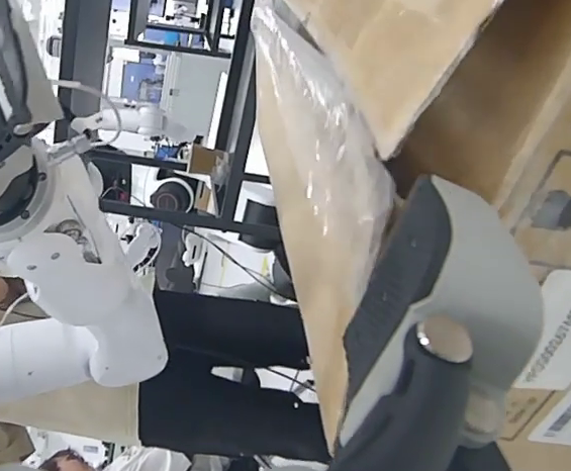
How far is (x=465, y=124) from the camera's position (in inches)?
5.30

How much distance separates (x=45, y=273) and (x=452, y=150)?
1.078 ft

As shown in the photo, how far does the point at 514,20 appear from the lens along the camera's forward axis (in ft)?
0.401

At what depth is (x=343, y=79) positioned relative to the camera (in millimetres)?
153

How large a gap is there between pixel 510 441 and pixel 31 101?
0.209m

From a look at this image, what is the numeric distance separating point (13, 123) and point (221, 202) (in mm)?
791

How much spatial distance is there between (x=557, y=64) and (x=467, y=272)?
2.28 inches

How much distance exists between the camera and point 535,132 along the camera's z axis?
0.120 metres

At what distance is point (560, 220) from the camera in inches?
5.39

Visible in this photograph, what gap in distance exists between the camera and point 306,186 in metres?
0.189

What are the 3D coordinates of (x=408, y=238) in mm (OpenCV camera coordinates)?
(22, 1, 97)

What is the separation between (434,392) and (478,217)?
0.109 ft

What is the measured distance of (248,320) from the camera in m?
1.054

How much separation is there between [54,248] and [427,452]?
1.079ft

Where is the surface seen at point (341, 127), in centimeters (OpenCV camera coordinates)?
(1.7, -3.3, 15.6)

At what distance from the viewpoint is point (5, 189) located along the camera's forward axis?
0.777ft

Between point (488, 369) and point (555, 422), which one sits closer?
point (488, 369)

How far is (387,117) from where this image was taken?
125 mm

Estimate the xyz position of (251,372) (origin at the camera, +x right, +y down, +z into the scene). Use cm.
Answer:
(-7.6, 28.3, 106.1)
